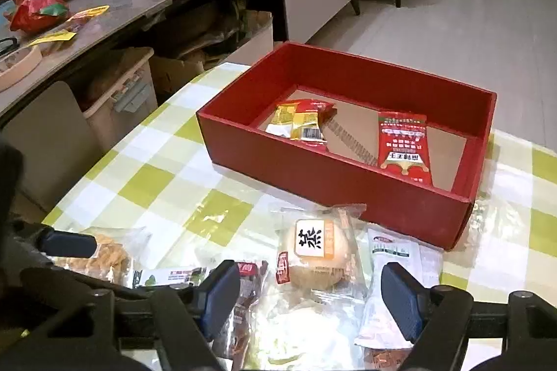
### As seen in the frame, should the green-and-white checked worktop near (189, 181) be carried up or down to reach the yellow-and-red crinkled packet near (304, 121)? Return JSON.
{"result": "up"}

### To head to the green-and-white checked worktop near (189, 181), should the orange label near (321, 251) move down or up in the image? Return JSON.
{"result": "up"}

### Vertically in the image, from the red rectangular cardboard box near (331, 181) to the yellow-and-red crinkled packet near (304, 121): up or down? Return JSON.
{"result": "up"}

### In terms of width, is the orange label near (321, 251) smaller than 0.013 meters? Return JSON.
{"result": false}

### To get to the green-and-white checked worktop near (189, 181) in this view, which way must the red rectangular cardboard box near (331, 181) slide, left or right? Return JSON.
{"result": "left"}

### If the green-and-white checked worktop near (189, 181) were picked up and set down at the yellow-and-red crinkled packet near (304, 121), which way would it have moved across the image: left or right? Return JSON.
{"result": "right"}

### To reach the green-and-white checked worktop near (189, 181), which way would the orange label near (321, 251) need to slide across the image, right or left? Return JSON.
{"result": "left"}

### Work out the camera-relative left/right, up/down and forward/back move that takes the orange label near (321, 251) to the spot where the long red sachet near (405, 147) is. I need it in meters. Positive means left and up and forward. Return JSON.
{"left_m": -0.096, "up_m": 0.094, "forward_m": 0.108}

